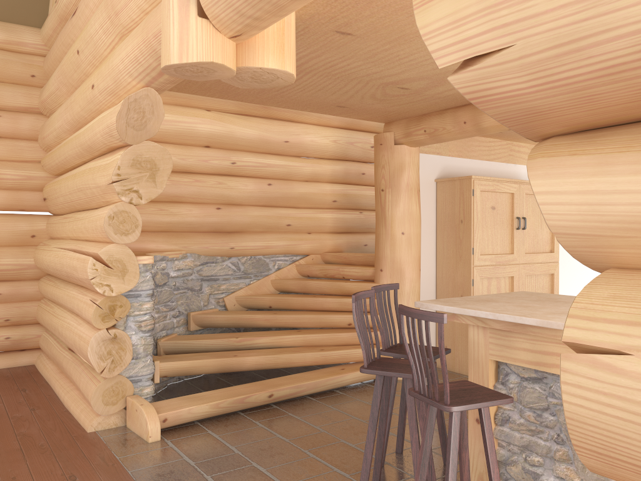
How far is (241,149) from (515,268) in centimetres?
378

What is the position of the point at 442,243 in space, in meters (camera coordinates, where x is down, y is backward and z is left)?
(0.04, -7.02, -1.54)

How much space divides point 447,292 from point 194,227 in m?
3.21

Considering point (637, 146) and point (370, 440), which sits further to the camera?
point (370, 440)

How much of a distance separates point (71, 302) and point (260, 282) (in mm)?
2341

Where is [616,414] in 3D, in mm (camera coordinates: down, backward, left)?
(328, -1048, -558)

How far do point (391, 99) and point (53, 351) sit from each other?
476cm

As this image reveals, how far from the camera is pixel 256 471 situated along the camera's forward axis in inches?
157

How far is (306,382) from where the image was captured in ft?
18.5

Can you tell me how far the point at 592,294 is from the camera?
3.82 ft

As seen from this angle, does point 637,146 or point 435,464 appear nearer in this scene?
point 637,146

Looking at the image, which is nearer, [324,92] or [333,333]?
[324,92]

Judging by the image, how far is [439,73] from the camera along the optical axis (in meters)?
4.61

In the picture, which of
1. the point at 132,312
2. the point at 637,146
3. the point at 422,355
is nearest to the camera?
the point at 637,146

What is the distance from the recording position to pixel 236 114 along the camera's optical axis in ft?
22.8

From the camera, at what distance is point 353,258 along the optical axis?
7214 mm

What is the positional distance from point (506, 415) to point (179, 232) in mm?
4425

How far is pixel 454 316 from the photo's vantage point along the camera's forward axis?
3.55 meters

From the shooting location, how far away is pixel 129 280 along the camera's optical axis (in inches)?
193

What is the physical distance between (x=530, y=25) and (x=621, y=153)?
33cm

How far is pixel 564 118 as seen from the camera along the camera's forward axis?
126cm

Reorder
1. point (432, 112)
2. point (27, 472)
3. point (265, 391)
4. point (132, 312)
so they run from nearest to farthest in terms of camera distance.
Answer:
point (27, 472) < point (132, 312) < point (265, 391) < point (432, 112)

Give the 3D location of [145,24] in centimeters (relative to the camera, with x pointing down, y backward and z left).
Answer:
(-136, -351, 110)
